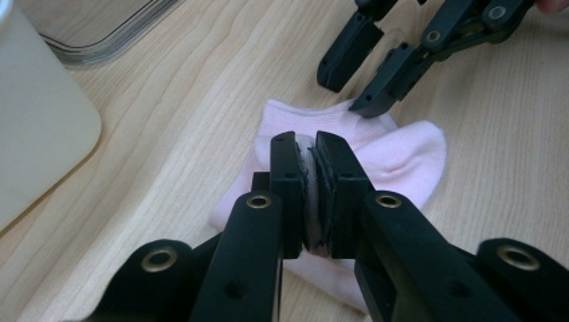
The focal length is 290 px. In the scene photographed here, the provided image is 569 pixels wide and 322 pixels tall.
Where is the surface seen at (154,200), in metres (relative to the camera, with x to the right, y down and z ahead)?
(-0.066, 0.020, 0.148)

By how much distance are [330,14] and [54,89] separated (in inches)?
7.21

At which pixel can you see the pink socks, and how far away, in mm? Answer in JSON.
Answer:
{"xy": [403, 164], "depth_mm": 145}

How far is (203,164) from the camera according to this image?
158mm

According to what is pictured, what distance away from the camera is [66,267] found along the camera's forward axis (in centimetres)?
13.3

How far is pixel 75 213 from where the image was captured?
0.477 feet

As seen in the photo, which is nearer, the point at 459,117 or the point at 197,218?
the point at 197,218

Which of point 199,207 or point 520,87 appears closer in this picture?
point 199,207

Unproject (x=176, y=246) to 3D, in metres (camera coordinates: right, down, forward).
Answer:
(-0.024, 0.018, 0.063)

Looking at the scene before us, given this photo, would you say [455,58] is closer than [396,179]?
No

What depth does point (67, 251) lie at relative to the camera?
0.136m

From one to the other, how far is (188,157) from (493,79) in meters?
0.195

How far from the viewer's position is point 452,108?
17.5cm

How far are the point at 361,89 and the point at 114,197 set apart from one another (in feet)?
0.505

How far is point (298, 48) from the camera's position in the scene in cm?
20.2

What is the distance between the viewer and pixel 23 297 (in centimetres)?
12.7

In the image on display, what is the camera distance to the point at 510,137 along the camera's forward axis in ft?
0.537

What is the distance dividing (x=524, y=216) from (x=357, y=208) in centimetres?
11.7
